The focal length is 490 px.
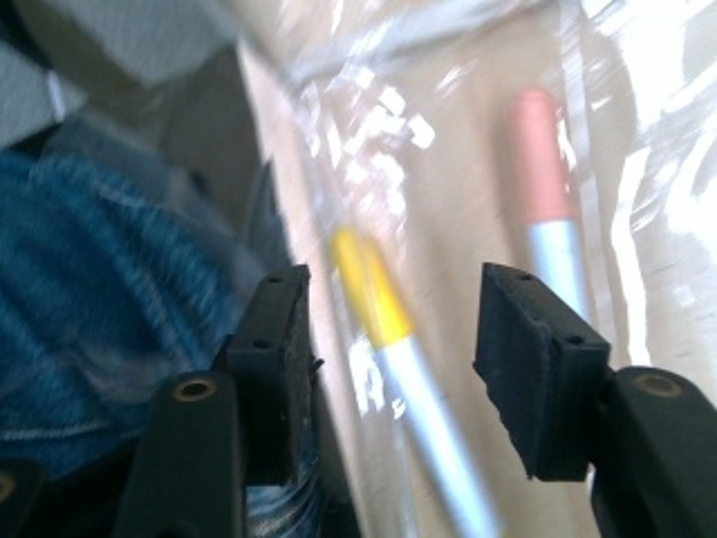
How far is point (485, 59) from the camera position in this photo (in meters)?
0.180

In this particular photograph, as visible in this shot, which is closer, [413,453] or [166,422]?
[166,422]

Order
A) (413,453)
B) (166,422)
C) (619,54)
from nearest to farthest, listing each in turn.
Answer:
(166,422) < (619,54) < (413,453)

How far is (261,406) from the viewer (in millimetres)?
74

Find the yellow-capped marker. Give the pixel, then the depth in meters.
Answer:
(373, 299), 0.181 meters

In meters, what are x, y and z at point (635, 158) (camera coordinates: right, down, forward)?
(0.098, -0.039, 0.173)

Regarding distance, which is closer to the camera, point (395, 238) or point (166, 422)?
point (166, 422)

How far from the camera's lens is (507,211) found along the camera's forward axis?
0.182 m

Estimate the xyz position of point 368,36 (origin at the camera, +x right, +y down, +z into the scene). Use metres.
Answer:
(0.004, -0.089, 0.185)

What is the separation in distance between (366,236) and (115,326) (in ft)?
0.394

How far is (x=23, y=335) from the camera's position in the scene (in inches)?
7.25

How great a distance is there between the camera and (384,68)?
187mm

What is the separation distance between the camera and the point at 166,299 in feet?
0.778

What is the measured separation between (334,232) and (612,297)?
10.6cm

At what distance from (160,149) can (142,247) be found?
0.230 ft

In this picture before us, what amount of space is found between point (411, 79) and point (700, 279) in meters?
0.126

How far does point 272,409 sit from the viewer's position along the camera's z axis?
0.241 feet

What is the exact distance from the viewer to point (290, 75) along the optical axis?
190 mm
